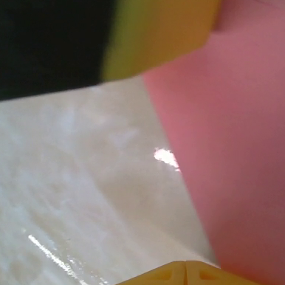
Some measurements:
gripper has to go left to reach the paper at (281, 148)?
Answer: No.
